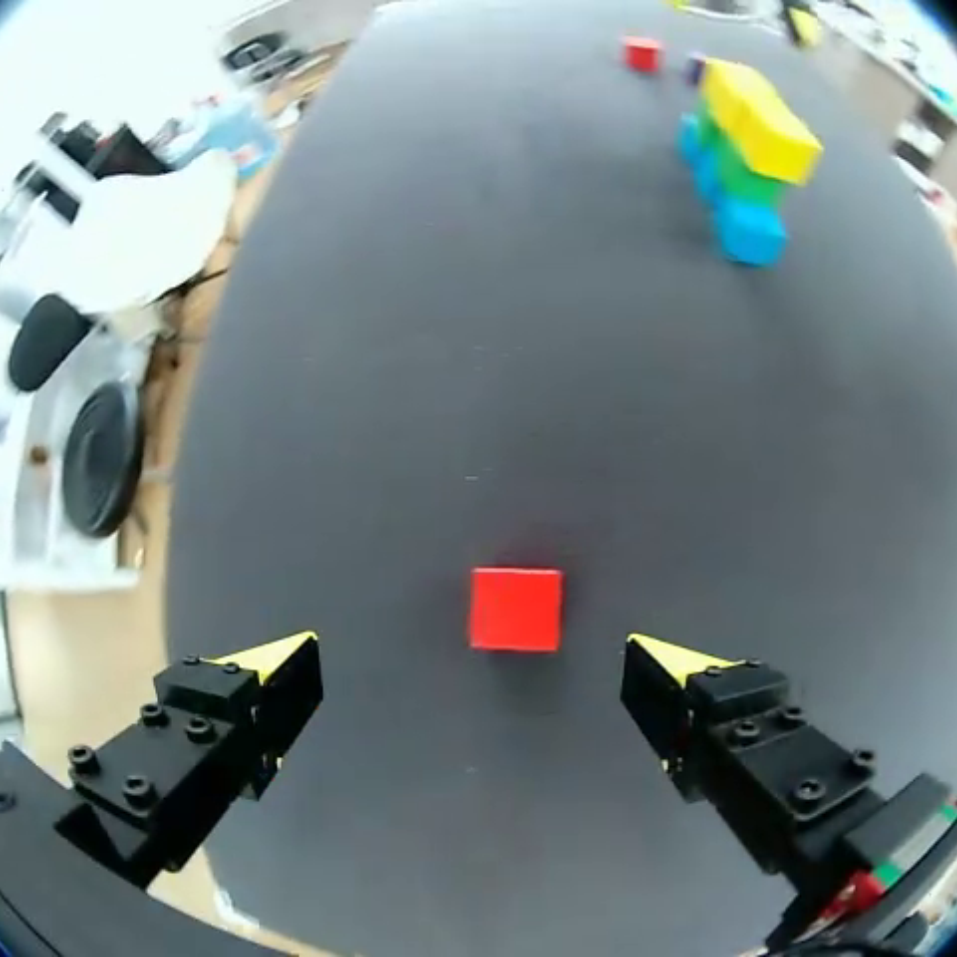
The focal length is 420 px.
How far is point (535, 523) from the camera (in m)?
0.183
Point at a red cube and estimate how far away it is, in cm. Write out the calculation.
Pixel: (515, 609)
Endpoints: (470, 607), (561, 612)
Apparent span = √((561 − 470)² + (612 − 607)²) = 91 px
Physical span ≈ 3.4 cm
Depth = focal length × physical span / apparent span = 420 × 3.4 / 91 = 15.7 cm
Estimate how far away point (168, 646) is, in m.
0.204
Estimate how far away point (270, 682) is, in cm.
7.7
